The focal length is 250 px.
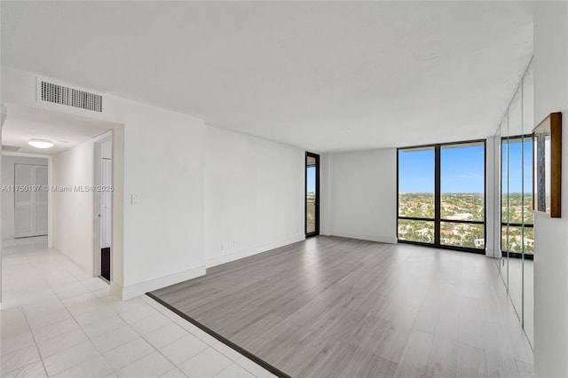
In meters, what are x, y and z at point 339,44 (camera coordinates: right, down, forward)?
(0.45, -1.17, 2.01)

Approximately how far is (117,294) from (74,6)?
127 inches

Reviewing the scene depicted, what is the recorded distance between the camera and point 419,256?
5.31m

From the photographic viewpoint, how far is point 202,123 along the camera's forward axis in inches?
163

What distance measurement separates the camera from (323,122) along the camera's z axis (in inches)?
169

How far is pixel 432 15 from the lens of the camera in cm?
168

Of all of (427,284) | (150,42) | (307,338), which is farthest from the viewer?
(427,284)

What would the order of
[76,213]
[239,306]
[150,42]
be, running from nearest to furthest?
[150,42]
[239,306]
[76,213]

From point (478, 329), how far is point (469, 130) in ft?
12.5

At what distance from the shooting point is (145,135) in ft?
11.3

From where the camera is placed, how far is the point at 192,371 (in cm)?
196

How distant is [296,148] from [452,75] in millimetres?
4553

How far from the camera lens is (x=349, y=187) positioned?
7441mm

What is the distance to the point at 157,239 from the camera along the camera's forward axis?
355 cm

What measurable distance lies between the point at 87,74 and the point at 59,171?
177 inches

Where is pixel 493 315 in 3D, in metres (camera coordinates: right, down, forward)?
(2.38, 1.44, 2.81)

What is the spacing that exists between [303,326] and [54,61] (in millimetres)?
3496

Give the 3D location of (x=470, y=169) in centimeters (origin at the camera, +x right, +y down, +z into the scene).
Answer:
(435, -46, 576)

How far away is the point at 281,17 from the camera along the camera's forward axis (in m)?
1.69

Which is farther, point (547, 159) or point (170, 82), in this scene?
point (170, 82)

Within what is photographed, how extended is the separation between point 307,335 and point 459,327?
1.59 meters

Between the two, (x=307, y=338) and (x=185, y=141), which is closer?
(x=307, y=338)

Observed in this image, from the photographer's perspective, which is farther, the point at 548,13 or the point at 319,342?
the point at 319,342
